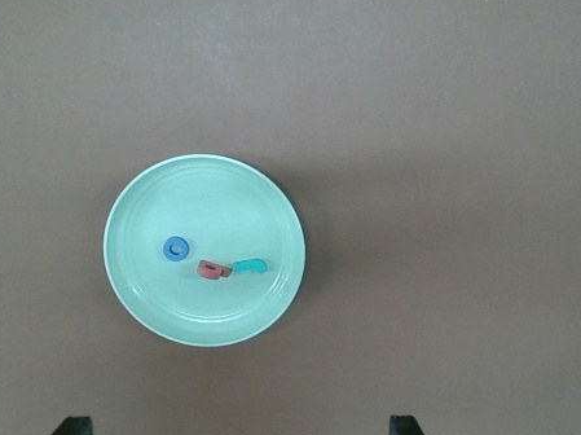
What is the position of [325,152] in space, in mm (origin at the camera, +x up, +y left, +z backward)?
(64, -34, -499)

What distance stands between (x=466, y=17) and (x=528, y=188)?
0.179 m

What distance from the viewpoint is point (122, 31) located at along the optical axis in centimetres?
46.6

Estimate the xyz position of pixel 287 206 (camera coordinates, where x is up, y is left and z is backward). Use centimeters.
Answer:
(1.0, 0.3, -48.7)

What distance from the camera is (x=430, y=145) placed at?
1.643 feet

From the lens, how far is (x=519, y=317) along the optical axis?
1.793 ft

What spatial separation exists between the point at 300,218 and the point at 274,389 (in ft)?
0.649

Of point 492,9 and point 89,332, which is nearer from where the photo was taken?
point 492,9

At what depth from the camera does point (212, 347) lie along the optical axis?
1.776ft

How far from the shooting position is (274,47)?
475 millimetres

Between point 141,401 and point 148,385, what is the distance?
0.076ft

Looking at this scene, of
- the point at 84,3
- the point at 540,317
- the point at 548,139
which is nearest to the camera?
the point at 84,3

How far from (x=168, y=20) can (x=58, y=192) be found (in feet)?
0.656

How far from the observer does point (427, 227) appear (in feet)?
1.705

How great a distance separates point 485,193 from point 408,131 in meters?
0.103

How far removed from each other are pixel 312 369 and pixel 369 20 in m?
0.363

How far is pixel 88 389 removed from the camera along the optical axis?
54.7 cm

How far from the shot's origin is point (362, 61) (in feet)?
1.577

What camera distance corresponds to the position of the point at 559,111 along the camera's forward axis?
498mm

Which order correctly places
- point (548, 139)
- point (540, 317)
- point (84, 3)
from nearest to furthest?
1. point (84, 3)
2. point (548, 139)
3. point (540, 317)

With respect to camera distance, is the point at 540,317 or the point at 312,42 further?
the point at 540,317

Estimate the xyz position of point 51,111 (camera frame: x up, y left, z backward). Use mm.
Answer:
(102, 231, -479)

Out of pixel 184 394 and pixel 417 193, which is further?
pixel 184 394
